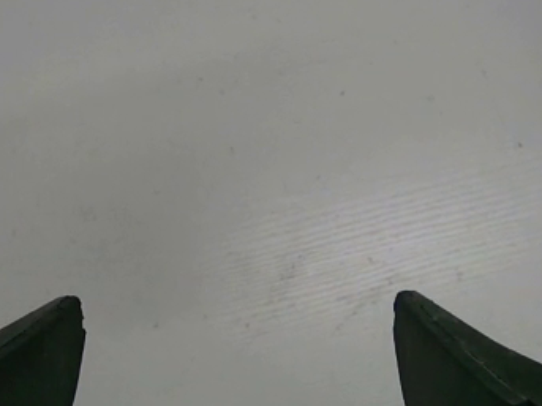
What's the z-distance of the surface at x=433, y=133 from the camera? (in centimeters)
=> 42.9
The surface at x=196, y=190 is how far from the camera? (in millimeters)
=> 427
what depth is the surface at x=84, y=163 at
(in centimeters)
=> 43.9
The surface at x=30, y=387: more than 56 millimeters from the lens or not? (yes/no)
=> yes
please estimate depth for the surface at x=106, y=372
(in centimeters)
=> 39.4
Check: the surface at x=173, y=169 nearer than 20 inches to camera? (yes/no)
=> yes
